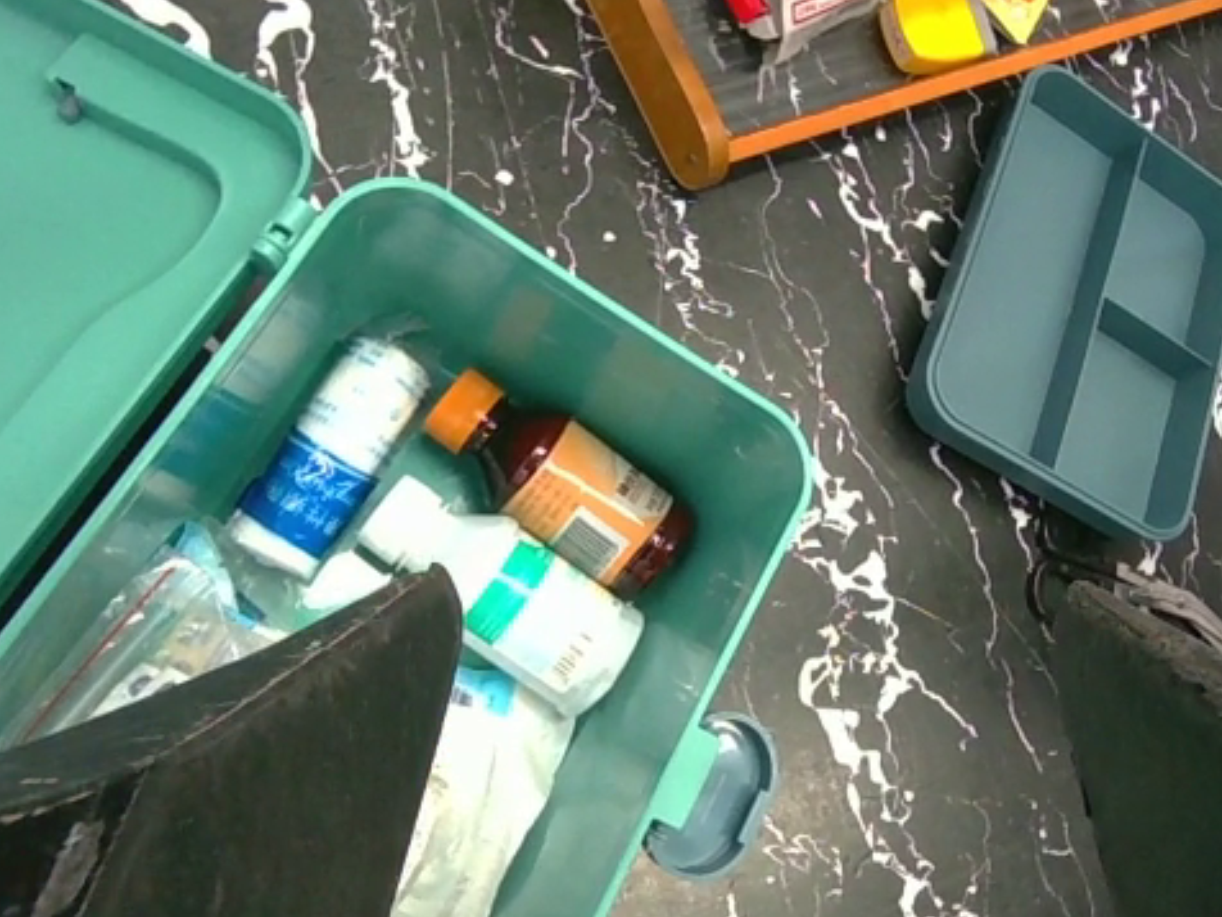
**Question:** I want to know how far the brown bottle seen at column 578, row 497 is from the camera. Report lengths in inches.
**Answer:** 14.0 inches

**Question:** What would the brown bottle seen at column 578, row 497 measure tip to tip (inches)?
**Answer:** 3.9 inches

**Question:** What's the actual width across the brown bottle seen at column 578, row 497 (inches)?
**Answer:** 1.6 inches

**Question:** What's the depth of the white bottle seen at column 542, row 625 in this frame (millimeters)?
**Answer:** 341 millimeters

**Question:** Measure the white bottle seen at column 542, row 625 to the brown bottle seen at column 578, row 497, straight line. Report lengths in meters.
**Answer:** 0.046 meters

